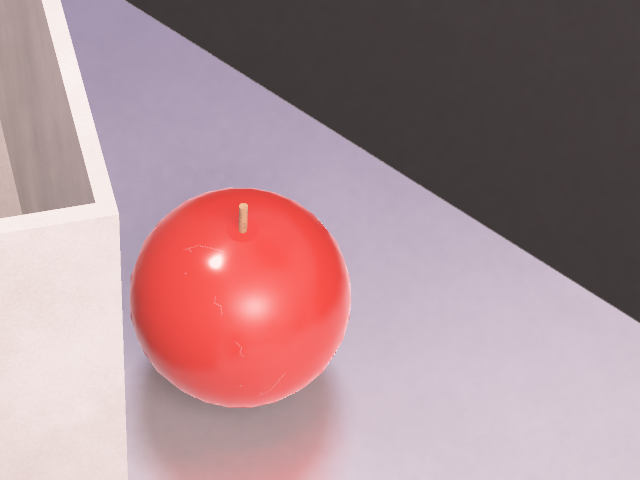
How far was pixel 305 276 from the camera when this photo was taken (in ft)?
1.950

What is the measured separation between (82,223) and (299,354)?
6.18 inches

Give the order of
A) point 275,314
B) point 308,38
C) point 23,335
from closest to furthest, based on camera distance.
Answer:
point 23,335 < point 275,314 < point 308,38

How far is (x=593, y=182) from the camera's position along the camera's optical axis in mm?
1130

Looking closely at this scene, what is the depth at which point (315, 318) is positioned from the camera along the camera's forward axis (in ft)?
1.956

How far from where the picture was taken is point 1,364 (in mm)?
480

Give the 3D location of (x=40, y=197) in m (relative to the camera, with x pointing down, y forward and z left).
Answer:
(-0.012, 0.593, 0.079)

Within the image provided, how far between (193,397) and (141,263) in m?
0.050

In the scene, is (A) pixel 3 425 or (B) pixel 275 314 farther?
(B) pixel 275 314

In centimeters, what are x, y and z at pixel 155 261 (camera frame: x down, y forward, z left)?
(0.6, 60.0, 4.7)

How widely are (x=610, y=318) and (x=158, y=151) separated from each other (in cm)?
16.0

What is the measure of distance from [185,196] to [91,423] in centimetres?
18.8

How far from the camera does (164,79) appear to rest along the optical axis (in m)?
0.720

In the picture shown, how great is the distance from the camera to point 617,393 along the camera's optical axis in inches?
25.23

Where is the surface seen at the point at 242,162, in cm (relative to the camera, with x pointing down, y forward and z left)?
(-2.6, 69.6, 2.6)

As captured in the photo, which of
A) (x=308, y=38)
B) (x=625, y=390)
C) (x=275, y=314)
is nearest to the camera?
(x=275, y=314)

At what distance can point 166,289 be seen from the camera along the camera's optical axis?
594 millimetres

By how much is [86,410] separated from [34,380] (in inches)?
0.76

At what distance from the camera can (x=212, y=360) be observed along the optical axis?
59.3 cm

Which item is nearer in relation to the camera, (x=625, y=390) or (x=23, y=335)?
(x=23, y=335)

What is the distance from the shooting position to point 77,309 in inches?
18.61

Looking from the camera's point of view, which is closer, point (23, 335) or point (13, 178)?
point (23, 335)
